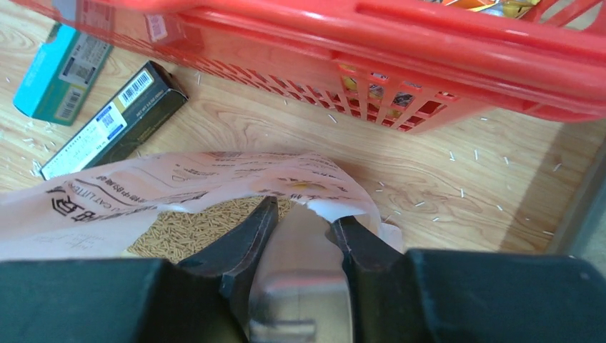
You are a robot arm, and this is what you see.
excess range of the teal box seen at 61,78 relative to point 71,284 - 32.8 cm
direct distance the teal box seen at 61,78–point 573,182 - 54.3 cm
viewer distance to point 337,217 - 11.2 cm
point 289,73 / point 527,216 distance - 24.2 cm
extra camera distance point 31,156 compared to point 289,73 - 21.8 cm
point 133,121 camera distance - 32.7 cm
